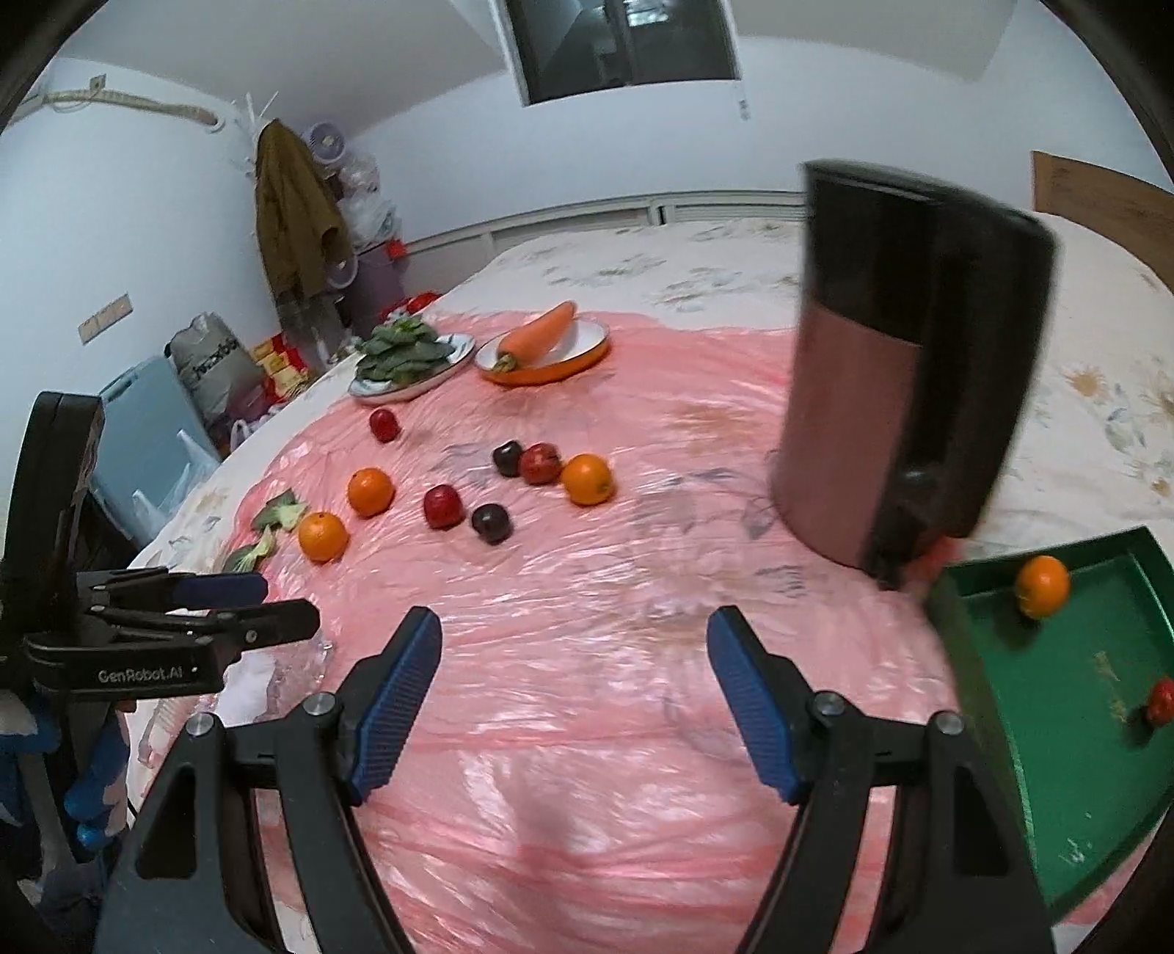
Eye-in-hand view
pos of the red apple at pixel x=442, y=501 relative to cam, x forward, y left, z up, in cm (32.8, 9.9, -0.7)
